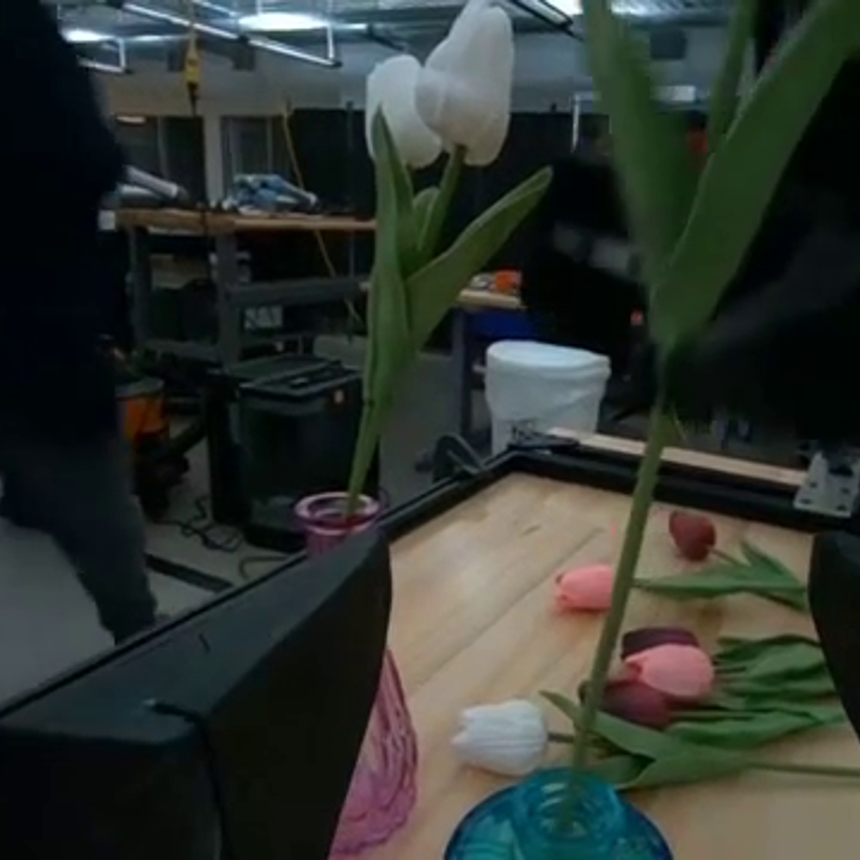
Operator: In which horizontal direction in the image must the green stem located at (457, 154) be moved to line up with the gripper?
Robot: right
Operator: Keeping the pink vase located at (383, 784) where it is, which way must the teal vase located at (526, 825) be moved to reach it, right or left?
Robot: left
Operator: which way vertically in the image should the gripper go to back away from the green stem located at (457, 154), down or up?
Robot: down
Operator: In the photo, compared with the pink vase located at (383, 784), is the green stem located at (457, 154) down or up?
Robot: up
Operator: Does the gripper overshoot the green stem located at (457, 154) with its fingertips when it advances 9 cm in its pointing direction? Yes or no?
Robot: no
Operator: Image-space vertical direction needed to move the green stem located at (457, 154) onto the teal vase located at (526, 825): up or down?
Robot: down
